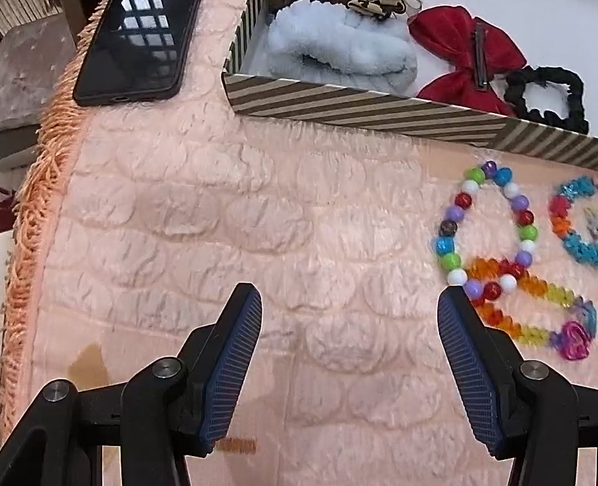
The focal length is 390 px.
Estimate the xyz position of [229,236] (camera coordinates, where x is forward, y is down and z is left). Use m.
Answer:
(0.190, -0.003, 0.034)

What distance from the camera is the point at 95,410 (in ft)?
0.25

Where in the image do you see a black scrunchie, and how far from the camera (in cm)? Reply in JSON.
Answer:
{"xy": [546, 98], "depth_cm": 20.8}

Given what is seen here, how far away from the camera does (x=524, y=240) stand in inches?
7.05

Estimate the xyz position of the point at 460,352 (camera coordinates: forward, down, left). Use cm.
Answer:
(9.7, 3.1, -4.3)

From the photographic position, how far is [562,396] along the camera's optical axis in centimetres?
6.4

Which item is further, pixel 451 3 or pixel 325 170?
pixel 451 3

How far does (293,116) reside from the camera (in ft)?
0.66

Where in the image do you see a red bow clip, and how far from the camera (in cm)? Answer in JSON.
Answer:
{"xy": [471, 53], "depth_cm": 19.9}

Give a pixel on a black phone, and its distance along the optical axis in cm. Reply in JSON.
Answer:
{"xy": [142, 20], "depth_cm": 22.0}

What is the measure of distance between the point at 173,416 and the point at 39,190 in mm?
189

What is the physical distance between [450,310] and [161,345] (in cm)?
13.4

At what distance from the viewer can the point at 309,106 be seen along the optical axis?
0.19 m

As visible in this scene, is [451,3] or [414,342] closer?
[414,342]

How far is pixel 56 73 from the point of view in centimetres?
53.8

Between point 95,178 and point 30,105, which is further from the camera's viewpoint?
point 30,105

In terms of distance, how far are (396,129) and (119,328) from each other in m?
0.18

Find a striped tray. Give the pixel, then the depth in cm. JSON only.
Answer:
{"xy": [454, 120], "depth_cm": 17.6}

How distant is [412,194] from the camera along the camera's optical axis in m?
0.19

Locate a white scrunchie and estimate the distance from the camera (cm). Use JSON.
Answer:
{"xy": [340, 53], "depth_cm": 17.8}

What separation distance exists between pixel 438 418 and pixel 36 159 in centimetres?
27.0

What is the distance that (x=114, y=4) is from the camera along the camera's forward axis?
22.5 cm
